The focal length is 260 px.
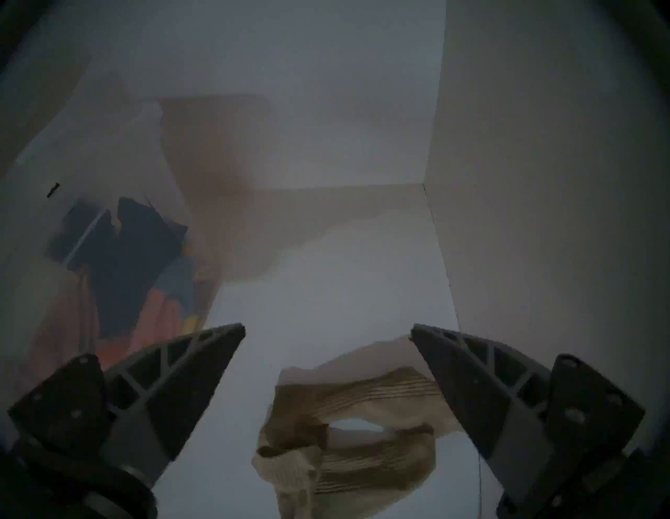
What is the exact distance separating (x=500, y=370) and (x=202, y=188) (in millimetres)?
538

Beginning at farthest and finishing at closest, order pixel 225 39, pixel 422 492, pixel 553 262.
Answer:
1. pixel 225 39
2. pixel 422 492
3. pixel 553 262

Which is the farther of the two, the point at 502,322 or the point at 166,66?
the point at 166,66

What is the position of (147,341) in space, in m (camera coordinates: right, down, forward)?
(-0.179, 0.084, 0.225)

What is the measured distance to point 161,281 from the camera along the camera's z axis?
0.810 feet

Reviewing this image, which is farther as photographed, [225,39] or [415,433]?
[225,39]

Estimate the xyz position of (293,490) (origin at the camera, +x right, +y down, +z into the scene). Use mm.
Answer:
(-30, 190, 177)

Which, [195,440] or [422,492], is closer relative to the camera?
[422,492]

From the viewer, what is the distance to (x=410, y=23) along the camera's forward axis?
10.54 inches

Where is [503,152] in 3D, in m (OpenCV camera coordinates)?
(0.138, -0.083, 0.186)

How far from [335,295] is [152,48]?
437 millimetres

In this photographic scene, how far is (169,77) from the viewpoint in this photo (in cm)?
32.3

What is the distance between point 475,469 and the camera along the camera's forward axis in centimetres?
19.6

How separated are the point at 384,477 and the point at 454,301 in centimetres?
20.8

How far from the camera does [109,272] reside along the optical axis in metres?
0.183

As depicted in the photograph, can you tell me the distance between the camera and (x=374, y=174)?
0.444m

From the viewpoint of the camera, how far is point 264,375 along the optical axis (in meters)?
0.271

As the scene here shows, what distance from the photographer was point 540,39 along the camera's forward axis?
0.110m

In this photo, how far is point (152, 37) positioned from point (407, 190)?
18.25 inches

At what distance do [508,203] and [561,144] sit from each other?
72 millimetres

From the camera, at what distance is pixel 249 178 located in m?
0.463

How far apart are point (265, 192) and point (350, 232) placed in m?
0.193

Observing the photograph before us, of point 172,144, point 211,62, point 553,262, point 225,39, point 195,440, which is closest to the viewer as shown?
point 553,262
